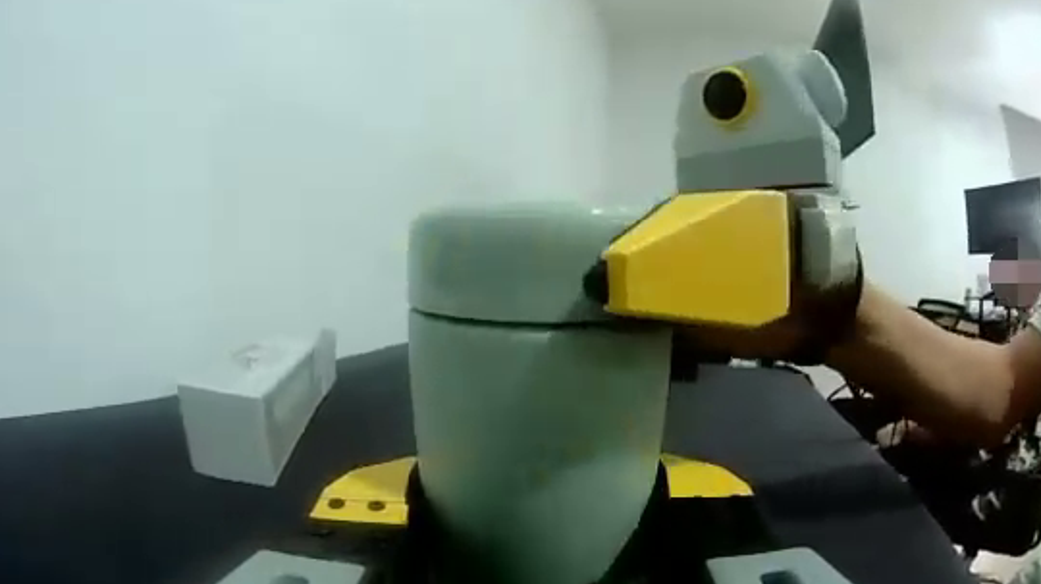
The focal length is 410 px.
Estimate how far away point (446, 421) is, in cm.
7.9
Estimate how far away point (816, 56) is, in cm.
12.5
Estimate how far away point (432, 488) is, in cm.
8.5
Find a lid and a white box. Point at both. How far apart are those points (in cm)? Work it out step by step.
Lid: at (498, 263), depth ≈ 6.9 cm
White box: at (249, 407), depth ≈ 20.0 cm
Difference across the image ≈ 18.4 cm
Depth difference = 20.0 − 6.9 = 13.1 cm
Total distance = √(difference across the image² + depth difference²) = √(18.4² + 13.1²) = 22.6 cm
